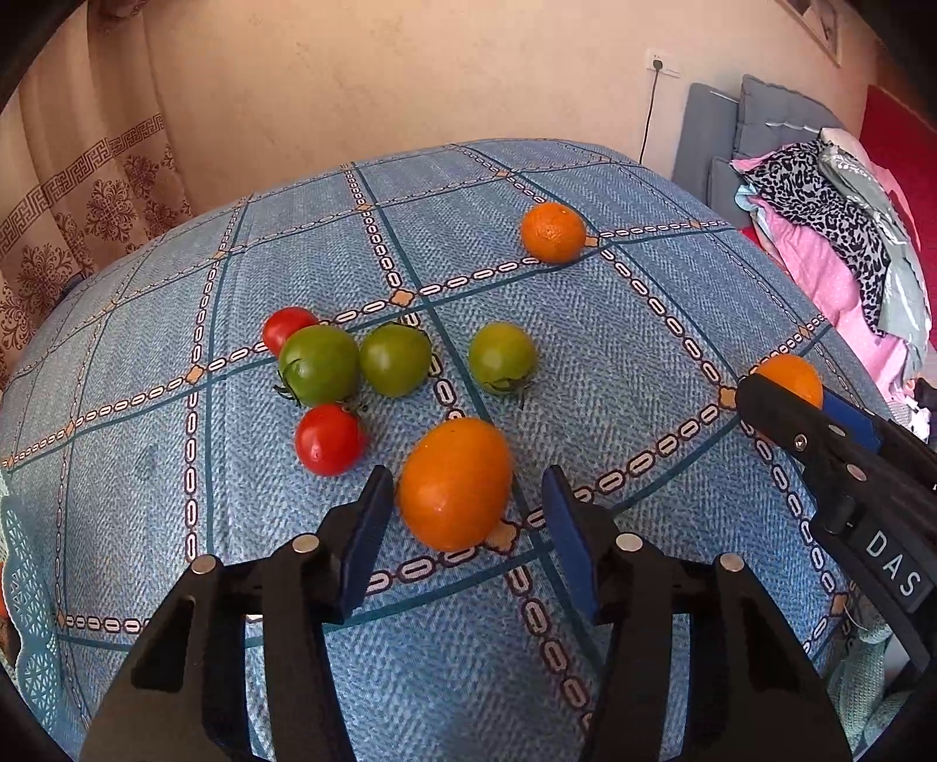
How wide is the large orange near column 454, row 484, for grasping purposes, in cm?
~3.5 cm
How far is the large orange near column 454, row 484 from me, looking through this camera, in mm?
~99 mm
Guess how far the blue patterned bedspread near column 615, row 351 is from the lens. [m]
~0.160 m
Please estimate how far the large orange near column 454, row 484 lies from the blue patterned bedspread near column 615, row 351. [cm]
~10.6 cm
